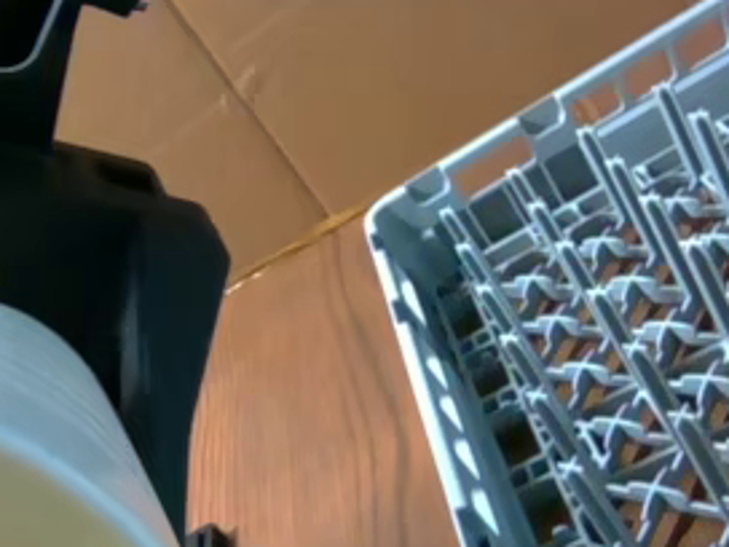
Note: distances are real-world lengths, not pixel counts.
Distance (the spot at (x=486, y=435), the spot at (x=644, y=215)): 7.5 in.
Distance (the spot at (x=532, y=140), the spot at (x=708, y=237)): 5.6 in.
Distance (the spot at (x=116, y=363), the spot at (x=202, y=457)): 24.5 in.
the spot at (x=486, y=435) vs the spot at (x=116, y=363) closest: The spot at (x=116, y=363).
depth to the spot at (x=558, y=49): 33.7 in.
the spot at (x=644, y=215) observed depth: 24.8 in.
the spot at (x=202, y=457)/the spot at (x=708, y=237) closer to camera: The spot at (x=708, y=237).
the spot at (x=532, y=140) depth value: 26.6 in.
